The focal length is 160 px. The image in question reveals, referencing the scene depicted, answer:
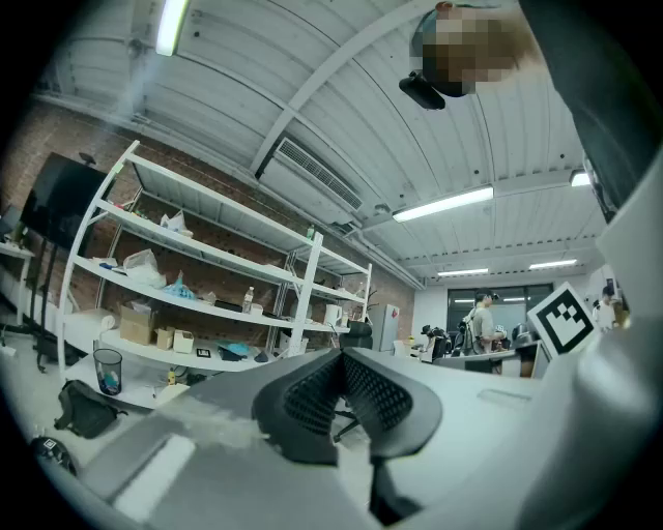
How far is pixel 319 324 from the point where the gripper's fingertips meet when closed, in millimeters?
1556

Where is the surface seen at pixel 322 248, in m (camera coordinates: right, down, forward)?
(-0.131, -0.202, 1.636)

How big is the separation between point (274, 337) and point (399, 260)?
321.0 centimetres

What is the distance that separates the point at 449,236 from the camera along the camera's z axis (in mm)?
2407

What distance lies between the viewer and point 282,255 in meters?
1.929

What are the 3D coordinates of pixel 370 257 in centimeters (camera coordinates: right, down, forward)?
(69.8, -21.5, 305.3)

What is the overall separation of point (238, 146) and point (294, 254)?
5.167 ft

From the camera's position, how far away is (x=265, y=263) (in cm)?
178.2

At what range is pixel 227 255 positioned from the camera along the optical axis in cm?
100.3

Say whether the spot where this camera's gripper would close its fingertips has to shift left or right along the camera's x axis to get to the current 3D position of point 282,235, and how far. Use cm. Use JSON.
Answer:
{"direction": "left", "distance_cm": 53.9}

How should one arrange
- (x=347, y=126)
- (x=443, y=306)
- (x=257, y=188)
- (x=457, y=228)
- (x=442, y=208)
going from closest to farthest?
1. (x=347, y=126)
2. (x=442, y=208)
3. (x=257, y=188)
4. (x=457, y=228)
5. (x=443, y=306)

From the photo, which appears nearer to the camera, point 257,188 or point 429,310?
point 257,188

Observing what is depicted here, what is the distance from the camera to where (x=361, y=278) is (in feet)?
9.772

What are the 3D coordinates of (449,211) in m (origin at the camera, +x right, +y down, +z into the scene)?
(1.649, -0.819, 1.904)

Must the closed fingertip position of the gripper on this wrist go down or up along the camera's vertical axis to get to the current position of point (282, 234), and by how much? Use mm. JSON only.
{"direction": "up", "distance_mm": 389}

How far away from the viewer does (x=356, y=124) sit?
1155 millimetres

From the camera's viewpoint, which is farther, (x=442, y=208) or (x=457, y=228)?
(x=457, y=228)

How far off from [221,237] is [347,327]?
5.984 feet

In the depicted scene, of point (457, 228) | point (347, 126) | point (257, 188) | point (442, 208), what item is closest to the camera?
point (347, 126)

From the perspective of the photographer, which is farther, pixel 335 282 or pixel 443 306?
pixel 443 306

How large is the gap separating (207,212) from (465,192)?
2.532 m

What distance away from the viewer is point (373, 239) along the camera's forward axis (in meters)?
3.013

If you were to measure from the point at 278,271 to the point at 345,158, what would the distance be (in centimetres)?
128.6

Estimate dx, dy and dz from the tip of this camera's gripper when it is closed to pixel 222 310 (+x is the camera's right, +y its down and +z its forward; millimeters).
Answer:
(-811, 246, 843)

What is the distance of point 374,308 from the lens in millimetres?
2571

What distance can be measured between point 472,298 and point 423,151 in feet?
14.334

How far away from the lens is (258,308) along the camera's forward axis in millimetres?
1158
